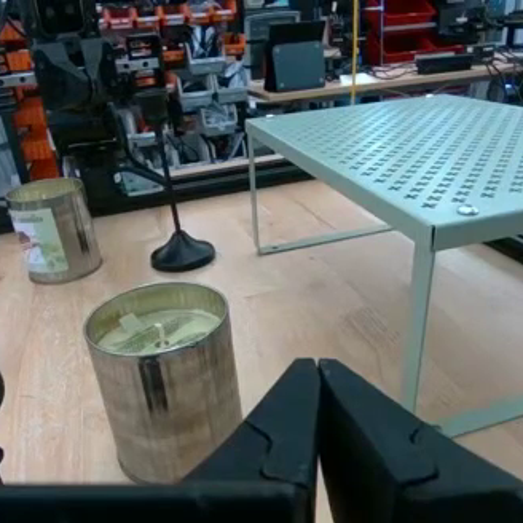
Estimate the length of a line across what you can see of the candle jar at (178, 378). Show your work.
Actual span: about 6.8 cm
Opposite edges: (103, 398), (233, 364)
Span in pixels = sqrt((233 - 103)^2 + (398 - 364)^2) = 134 px
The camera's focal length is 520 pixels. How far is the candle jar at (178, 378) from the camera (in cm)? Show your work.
Distance from the camera = focal length * actual span / span in pixels = 520 * 6.8 / 134 = 26.4 cm
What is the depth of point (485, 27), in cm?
333.6
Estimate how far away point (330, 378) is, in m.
0.09
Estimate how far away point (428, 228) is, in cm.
21.6
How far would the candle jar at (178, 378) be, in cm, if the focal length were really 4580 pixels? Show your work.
Distance from the camera = focal length * actual span / span in pixels = 4580 * 6.8 / 134 = 232.4 cm
